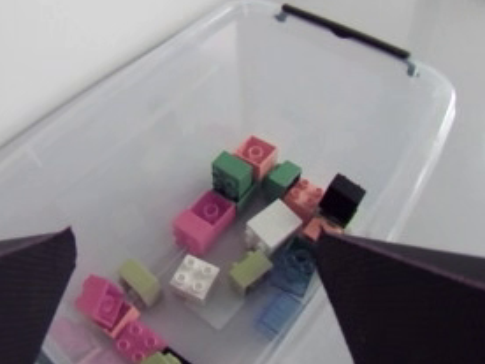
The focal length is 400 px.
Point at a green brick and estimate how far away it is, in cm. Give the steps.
Position in the image: (232, 173)
Edge pixels: (212, 167), (250, 186)
Size in pixels = sqrt((250 - 212)**2 + (186 - 167)**2) = 42 px
Physical size ~ 3.8 cm
Depth = focal length * physical size / size in pixels = 400 * 3.8 / 42 = 36.2 cm
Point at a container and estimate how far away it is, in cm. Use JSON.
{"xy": [102, 169], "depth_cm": 26.3}
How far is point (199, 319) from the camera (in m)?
0.309
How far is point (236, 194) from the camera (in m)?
0.352
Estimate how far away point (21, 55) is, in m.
0.448
